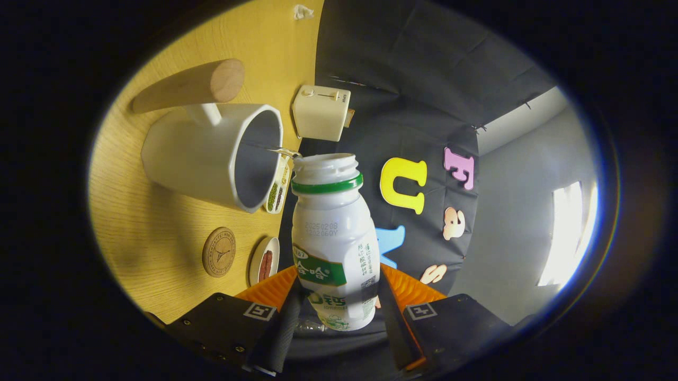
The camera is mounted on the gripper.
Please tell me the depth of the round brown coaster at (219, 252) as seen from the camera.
Looks like 8.7 inches.
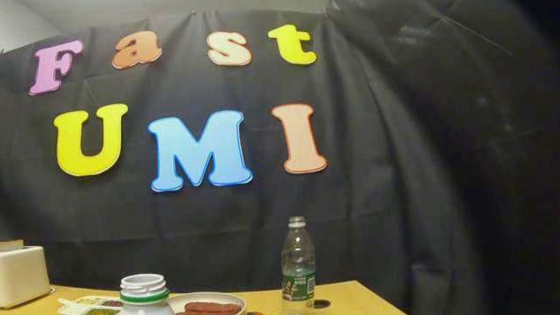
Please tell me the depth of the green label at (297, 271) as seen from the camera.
Looks like 18.7 inches.
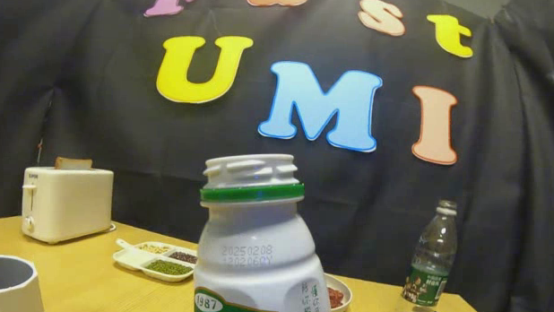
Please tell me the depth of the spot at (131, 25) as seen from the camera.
Looks like 45.6 inches.
